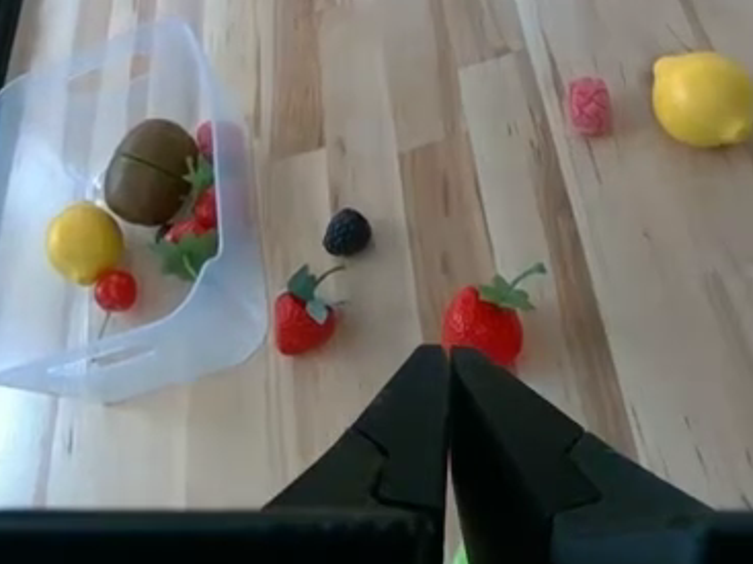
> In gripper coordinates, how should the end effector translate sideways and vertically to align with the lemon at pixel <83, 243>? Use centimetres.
19.2 cm to the left, then 6.3 cm down.
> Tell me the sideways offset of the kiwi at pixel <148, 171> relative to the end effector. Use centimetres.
15.5 cm to the left.
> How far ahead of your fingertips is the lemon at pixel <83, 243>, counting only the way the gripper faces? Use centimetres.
26.6 cm.
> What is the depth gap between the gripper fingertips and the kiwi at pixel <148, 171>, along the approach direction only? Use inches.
11.1 in.
